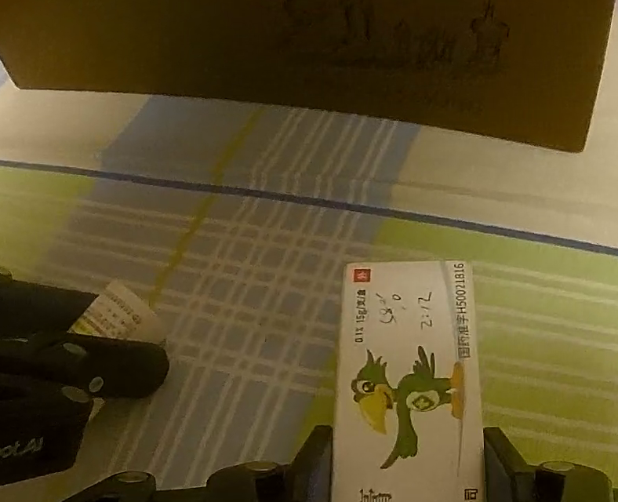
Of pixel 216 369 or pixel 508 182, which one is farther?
pixel 508 182

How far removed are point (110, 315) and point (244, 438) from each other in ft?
0.200

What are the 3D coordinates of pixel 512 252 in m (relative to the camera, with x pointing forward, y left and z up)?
(0.199, -0.072, 0.000)

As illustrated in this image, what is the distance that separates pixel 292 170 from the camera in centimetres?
24.5

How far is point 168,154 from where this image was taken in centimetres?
26.9

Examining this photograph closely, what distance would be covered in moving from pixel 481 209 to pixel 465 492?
0.403 ft

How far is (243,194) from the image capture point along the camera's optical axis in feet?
0.797

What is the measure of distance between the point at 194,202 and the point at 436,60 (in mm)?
114

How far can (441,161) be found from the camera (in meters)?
0.231

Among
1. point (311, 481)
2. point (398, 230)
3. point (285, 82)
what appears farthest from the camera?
point (285, 82)

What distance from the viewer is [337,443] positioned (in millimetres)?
129

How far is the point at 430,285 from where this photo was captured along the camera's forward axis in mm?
151

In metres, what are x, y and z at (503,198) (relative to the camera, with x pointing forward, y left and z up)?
(0.214, -0.073, 0.021)

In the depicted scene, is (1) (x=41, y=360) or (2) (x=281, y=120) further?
(2) (x=281, y=120)

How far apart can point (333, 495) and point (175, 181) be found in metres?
0.172

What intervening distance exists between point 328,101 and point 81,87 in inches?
6.32

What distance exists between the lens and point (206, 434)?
0.183m

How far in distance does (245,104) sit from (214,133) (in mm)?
22

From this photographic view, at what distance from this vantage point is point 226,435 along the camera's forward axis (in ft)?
0.594

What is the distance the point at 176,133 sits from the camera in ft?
0.906

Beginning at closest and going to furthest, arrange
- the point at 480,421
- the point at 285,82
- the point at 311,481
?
1. the point at 311,481
2. the point at 480,421
3. the point at 285,82

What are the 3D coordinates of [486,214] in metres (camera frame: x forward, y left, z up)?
(0.211, -0.066, 0.014)

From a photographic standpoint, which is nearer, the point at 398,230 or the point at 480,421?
the point at 480,421
